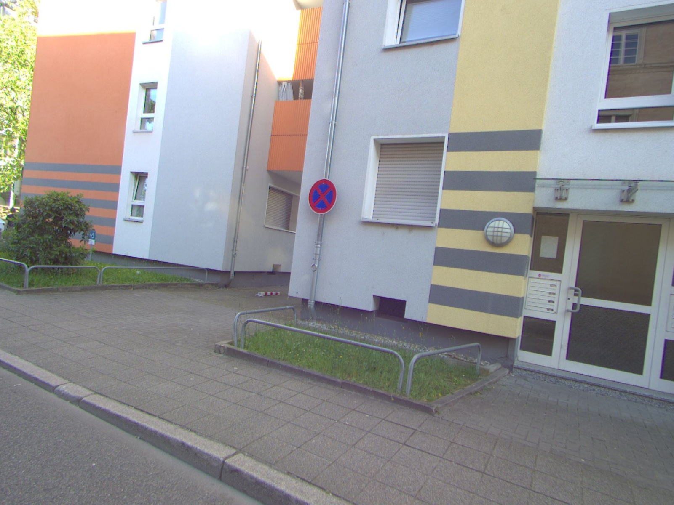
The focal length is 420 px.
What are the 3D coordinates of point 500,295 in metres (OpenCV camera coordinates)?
(2.29, 0.58, 5.88)

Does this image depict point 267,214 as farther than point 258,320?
Yes

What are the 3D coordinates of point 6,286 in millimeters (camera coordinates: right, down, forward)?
(-6498, 651, 7982)

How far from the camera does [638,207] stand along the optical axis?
5.27m

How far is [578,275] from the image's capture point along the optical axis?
585 cm

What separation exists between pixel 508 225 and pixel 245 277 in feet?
29.7

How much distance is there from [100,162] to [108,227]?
2226mm

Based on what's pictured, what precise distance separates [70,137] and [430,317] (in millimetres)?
14629

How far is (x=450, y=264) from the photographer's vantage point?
6.23 meters

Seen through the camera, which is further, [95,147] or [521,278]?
[95,147]

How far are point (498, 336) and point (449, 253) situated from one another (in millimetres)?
1319

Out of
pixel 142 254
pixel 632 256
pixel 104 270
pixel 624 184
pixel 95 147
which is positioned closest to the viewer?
pixel 624 184

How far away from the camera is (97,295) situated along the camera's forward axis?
336 inches

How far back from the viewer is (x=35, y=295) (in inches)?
308

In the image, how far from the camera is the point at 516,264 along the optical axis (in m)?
5.77

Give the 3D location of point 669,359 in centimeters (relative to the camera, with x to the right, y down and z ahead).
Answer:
(412, 129, 526)

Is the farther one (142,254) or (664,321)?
(142,254)

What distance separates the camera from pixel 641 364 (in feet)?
17.8

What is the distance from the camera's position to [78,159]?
1447 cm

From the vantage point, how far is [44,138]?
602 inches

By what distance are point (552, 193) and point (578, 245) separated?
819mm

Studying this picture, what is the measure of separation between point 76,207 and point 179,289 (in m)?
3.01

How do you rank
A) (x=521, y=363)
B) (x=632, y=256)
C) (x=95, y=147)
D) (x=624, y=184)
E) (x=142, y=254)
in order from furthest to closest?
(x=95, y=147) > (x=142, y=254) > (x=632, y=256) > (x=521, y=363) > (x=624, y=184)
